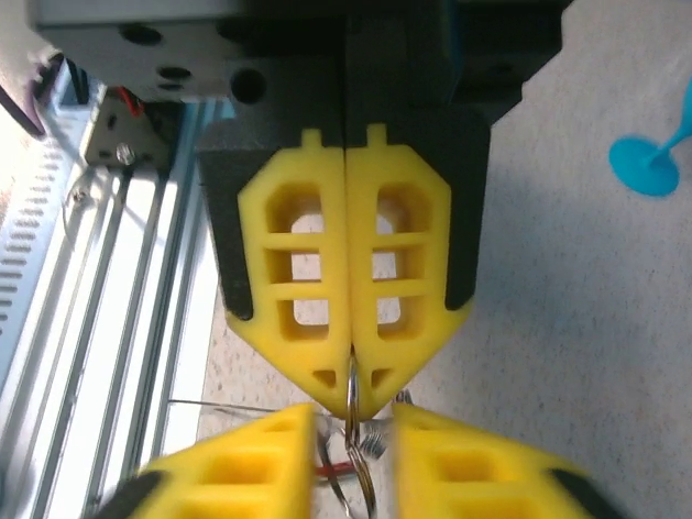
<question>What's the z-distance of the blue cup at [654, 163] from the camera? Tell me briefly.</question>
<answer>Maybe 0.435 meters.</answer>
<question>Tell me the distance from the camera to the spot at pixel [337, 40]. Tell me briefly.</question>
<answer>0.075 meters, roughly.</answer>
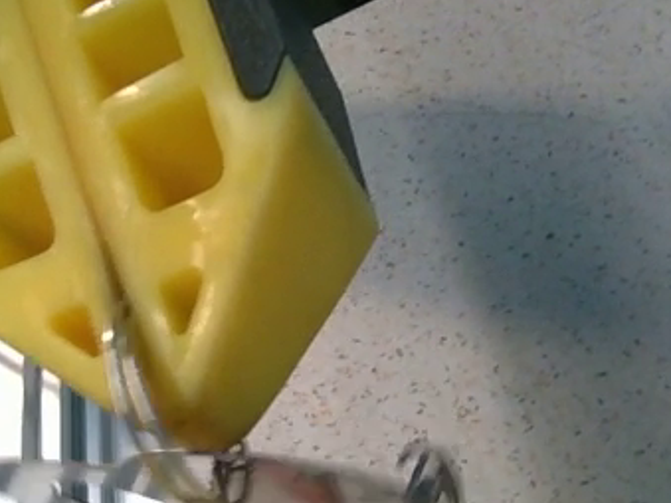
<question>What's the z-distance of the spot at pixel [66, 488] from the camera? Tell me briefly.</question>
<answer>Maybe 0.314 meters.</answer>
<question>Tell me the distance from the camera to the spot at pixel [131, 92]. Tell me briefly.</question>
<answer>0.080 meters, roughly.</answer>
